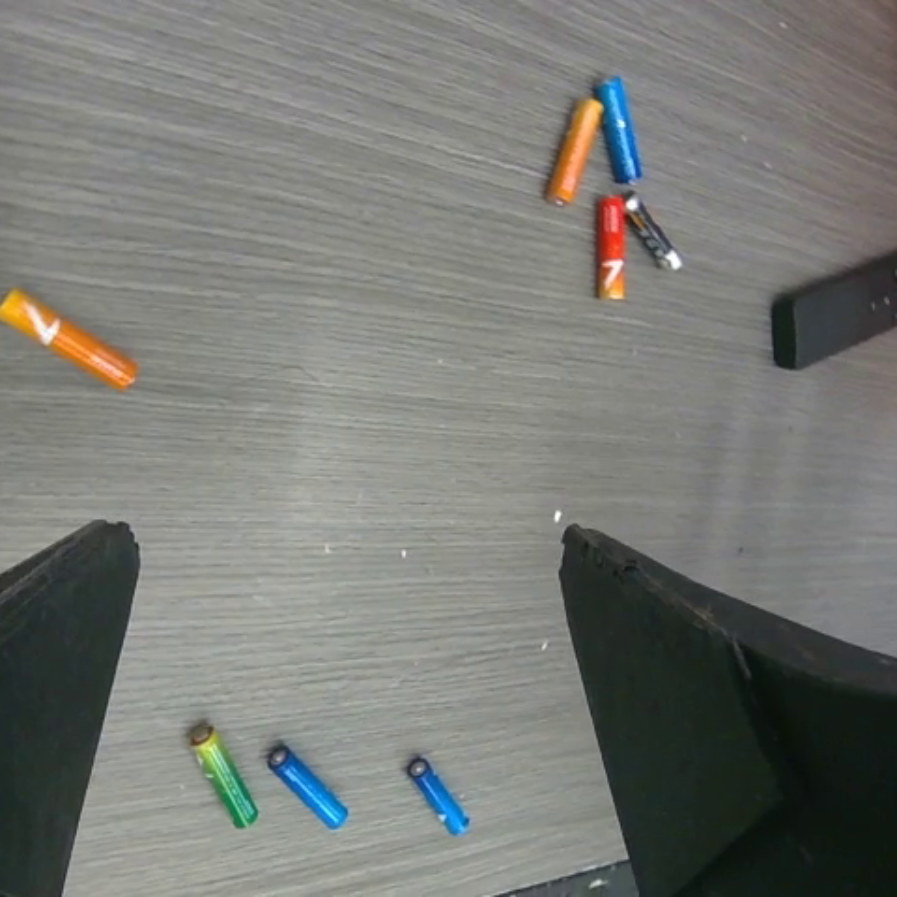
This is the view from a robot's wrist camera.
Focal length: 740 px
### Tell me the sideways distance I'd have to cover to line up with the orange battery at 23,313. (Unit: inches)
3.7 inches to the left, roughly.

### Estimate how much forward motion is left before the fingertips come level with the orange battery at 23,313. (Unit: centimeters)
8.6 centimeters in the pointing direction.

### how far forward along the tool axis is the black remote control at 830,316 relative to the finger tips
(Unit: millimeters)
218 millimeters forward.

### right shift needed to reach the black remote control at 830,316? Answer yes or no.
Yes

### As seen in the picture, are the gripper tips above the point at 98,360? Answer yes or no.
No.

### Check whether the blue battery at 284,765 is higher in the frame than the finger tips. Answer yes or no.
No.

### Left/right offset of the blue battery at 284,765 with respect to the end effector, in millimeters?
27 millimeters to the left or so.

